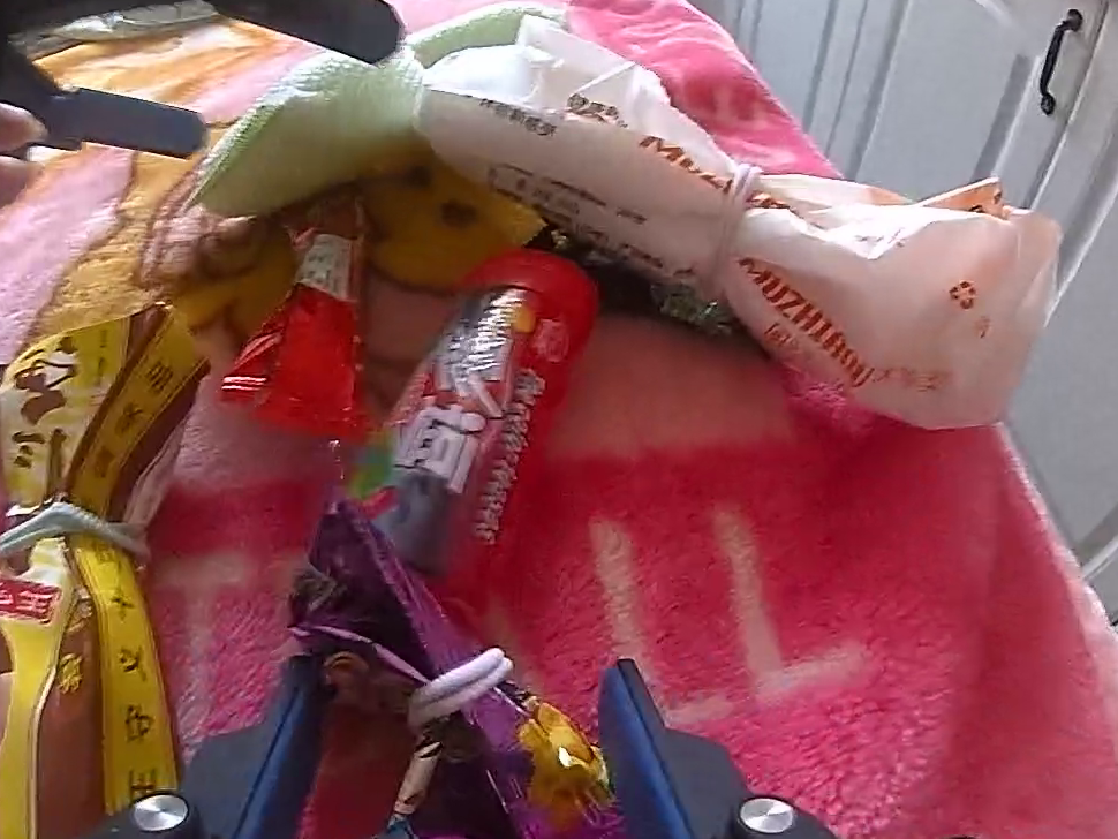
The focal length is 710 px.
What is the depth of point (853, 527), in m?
0.145
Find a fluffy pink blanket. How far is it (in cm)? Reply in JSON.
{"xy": [837, 591], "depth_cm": 13.7}
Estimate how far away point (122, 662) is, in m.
0.116
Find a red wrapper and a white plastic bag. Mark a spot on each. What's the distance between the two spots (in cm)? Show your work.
Red wrapper: at (440, 477), depth ≈ 12.6 cm
White plastic bag: at (914, 305), depth ≈ 12.4 cm
Gap across the image ≈ 10.7 cm
Depth gap = 12.6 - 12.4 = 0.2 cm
Straight-line distance = sqrt(gap across the image^2 + depth gap^2) = sqrt(10.7^2 + 0.2^2) = 10.7 cm
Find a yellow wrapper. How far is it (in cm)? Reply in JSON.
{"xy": [95, 405], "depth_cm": 14.0}
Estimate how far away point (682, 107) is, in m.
0.259
